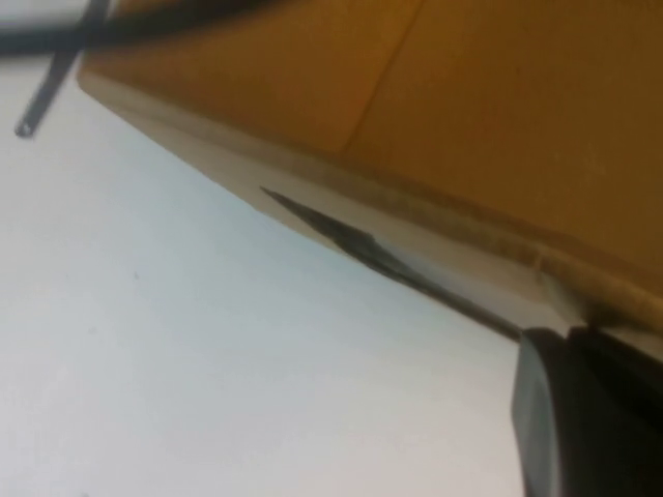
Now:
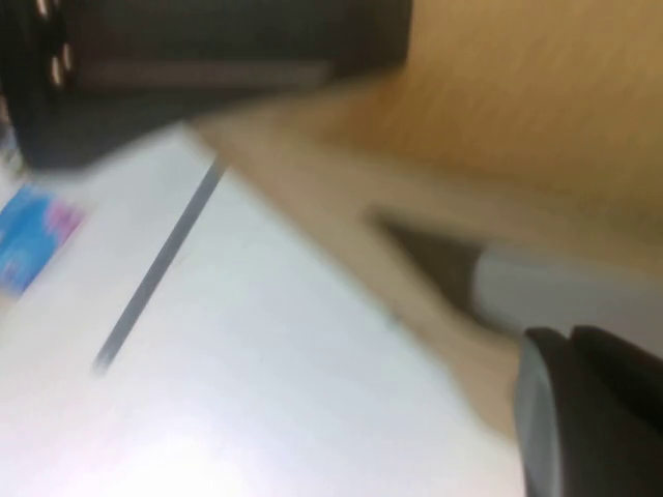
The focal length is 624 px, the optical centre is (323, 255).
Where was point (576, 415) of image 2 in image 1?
on the gripper
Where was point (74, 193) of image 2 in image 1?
out of view
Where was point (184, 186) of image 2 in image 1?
out of view
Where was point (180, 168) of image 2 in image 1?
out of view
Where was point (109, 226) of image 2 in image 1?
out of view
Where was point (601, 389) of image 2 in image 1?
on the gripper
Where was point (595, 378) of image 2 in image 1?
on the gripper
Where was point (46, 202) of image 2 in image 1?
out of view
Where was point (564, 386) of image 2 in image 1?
on the gripper
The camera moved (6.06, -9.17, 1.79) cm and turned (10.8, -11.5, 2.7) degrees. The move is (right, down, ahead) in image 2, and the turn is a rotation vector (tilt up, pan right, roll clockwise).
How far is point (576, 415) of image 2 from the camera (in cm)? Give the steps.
Same point in image 1: it moves with the camera, so can't triangulate
Estimated depth ~ 7.6 cm
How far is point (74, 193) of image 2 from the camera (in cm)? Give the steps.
Same point in image 1: out of view, so can't triangulate
Estimated depth ~ 70.2 cm
